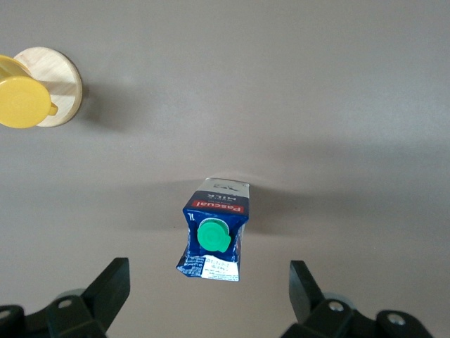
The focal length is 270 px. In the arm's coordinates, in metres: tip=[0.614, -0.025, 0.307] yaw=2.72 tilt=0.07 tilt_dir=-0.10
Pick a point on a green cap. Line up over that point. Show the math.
Green cap: pixel (213, 236)
Spot straight below the gripper: (225, 218)
Gap right in the picture ≈ -0.012 m
Gap up in the picture ≈ -0.015 m
Picture right, in the arm's axes = (cos(yaw), sin(yaw)) = (cos(2.72), sin(2.72)) = (-0.912, 0.409)
Picture up, in the arm's axes = (-sin(yaw), cos(yaw)) = (-0.409, -0.912)
Move = gap right · picture right + gap up · picture up = -0.012 · (-0.912, 0.409) + (-0.015) · (-0.409, -0.912) = (0.017, 0.009) m
New position = tip + move = (0.614, -0.025) + (0.017, 0.009) = (0.631, -0.016) m
Distance to move = √(0.017² + 0.009²) = 0.019 m
Already lined up (within 0.02 m)? 0.019 < 0.02, so yes
